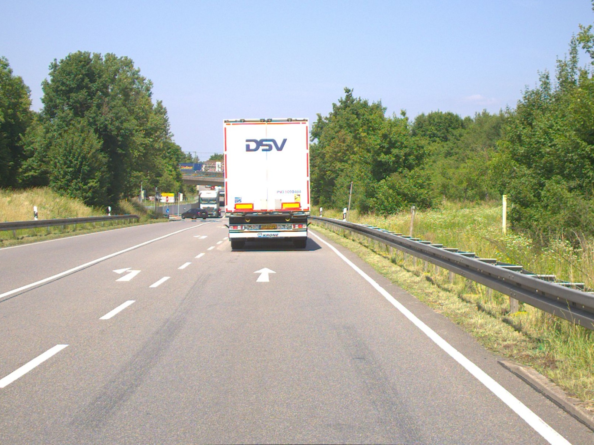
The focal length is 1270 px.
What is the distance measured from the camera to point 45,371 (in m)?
11.2

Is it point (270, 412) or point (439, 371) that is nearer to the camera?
point (270, 412)

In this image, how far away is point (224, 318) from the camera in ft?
53.6

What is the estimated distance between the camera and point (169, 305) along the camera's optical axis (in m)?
18.3

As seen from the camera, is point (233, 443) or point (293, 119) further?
point (293, 119)

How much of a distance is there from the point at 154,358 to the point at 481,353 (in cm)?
325

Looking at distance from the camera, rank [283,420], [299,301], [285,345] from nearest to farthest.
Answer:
[283,420]
[285,345]
[299,301]

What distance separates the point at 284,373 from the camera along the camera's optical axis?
439 inches

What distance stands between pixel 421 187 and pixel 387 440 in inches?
2419

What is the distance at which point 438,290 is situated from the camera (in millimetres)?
20639

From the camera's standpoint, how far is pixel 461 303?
60.1 feet

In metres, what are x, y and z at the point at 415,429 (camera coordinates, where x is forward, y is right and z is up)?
(8.50, 0.79, -1.38)

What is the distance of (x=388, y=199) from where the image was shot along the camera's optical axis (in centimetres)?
7048

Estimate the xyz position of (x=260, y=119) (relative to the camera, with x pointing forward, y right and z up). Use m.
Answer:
(37.31, -1.06, 3.00)

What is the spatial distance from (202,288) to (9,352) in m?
9.26

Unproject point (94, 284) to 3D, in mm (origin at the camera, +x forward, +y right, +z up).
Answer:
(22271, -3538, -1089)

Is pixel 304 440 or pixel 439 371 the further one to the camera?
pixel 439 371

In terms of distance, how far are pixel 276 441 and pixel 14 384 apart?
3246 millimetres

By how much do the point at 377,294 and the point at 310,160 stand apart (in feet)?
57.0

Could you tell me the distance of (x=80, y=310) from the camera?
17.3 metres

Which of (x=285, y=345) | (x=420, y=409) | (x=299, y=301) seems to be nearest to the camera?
(x=420, y=409)

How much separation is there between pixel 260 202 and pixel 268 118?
244 centimetres

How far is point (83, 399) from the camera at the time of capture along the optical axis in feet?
31.4
